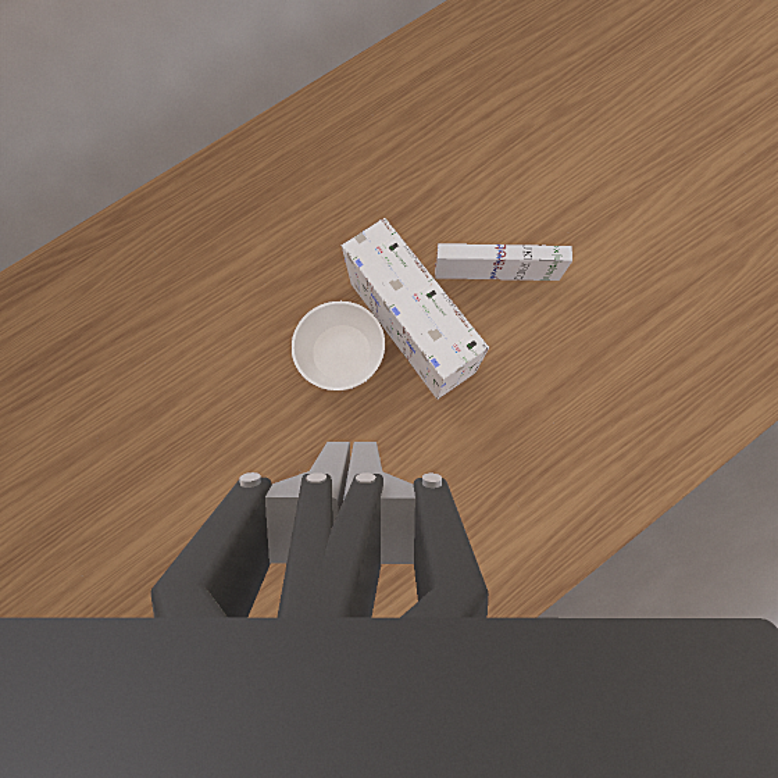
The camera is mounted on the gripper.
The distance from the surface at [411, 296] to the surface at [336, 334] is 11.1 centimeters.
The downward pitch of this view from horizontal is 76 deg.
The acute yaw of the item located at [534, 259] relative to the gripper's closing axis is 2 deg.
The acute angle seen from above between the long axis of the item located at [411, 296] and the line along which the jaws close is 55 deg.
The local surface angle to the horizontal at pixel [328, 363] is 0 deg.
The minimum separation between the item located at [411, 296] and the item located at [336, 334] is 0.6 centimeters.
